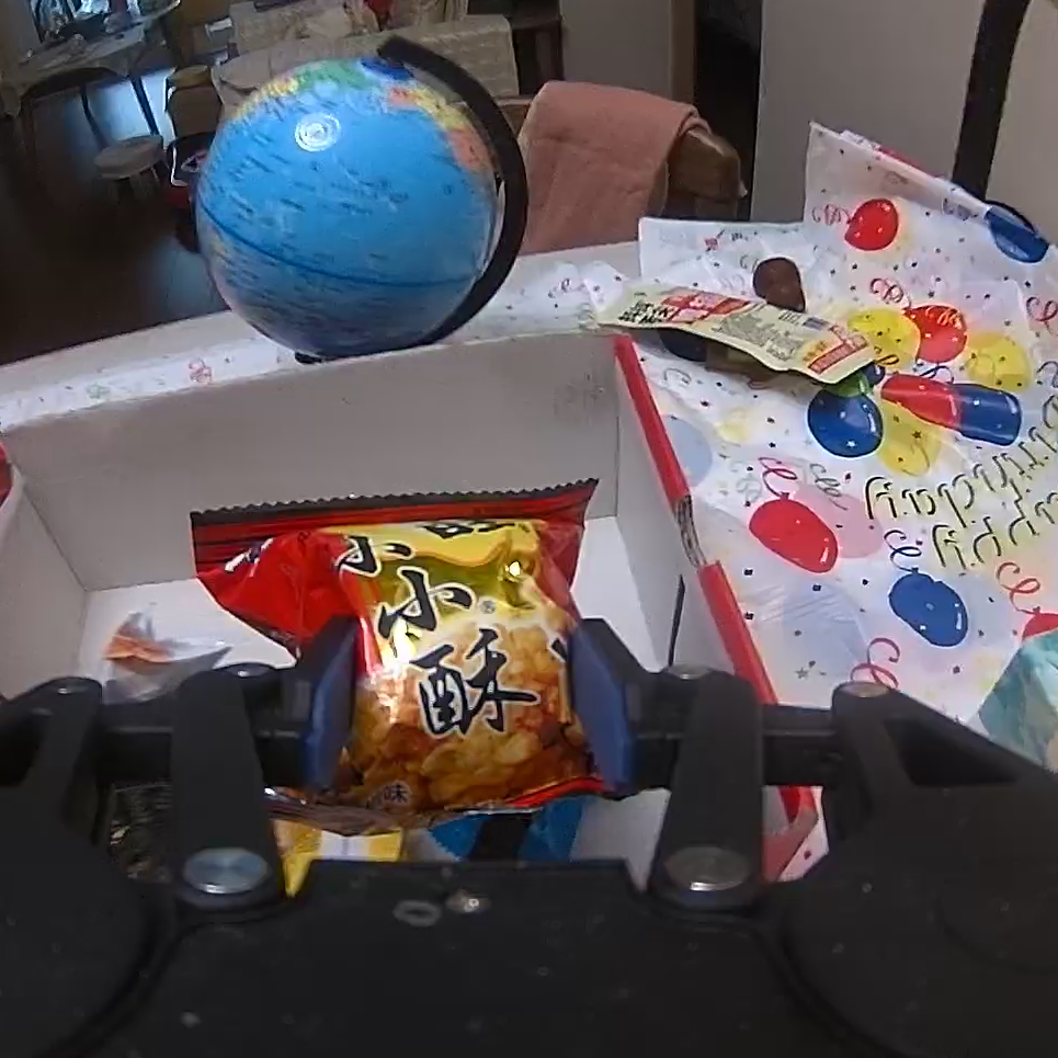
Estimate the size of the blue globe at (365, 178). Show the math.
Actual size ≈ 12.6 cm
Opposite edges: (260, 330), (430, 87)
Size in the image = √((430 - 260)² + (330 - 87)²) = 297 px
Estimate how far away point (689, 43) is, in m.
1.907
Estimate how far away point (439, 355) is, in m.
0.325
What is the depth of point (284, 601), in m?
0.164
